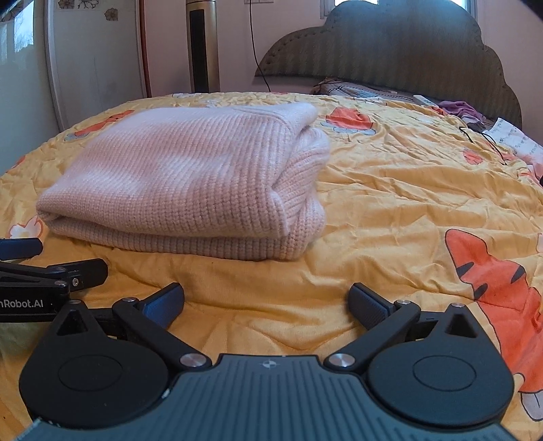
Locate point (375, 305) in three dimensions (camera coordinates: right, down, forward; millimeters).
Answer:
(46, 34, 99)

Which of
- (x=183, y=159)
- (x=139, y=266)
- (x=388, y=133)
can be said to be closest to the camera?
(x=139, y=266)

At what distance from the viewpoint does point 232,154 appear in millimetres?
158

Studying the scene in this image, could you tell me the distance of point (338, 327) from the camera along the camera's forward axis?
0.401 ft

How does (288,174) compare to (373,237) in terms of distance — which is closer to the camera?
(288,174)

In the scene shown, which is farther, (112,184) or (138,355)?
(112,184)

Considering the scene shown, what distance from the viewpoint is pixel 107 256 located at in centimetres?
15.6

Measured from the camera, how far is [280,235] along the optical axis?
0.14 meters

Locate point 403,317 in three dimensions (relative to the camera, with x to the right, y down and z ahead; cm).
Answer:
(4.8, 3.2, 7.6)

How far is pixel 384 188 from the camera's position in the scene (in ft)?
0.78

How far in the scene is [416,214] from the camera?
0.19m

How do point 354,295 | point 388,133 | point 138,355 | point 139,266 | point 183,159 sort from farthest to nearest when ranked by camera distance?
1. point 388,133
2. point 183,159
3. point 139,266
4. point 354,295
5. point 138,355

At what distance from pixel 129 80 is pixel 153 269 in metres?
1.54

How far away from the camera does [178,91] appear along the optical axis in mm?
1378

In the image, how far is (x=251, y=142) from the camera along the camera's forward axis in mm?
158

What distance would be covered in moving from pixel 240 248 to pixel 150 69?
170.6 cm

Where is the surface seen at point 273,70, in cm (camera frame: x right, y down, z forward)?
(3.2, -90.4, 125.2)

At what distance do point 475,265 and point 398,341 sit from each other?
0.14 m

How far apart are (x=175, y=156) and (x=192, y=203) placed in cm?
6.1

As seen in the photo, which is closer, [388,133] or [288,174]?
[288,174]

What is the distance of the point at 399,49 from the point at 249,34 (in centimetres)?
87.8

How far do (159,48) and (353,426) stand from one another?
178.7 cm

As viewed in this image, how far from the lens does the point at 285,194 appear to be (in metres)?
0.14
